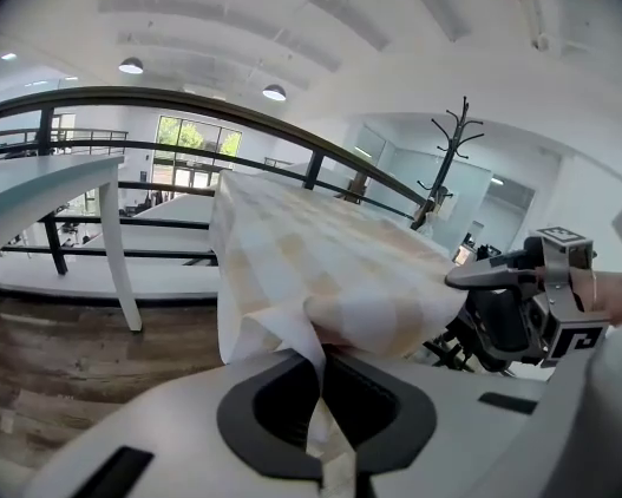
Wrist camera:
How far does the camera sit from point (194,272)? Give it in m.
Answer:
0.979
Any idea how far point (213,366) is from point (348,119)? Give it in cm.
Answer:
421.9
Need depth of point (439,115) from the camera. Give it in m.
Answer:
1.700
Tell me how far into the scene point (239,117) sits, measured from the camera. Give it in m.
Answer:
0.643
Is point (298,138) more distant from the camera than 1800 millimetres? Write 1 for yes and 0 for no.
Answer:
0
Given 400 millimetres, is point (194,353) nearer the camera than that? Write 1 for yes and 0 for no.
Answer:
0
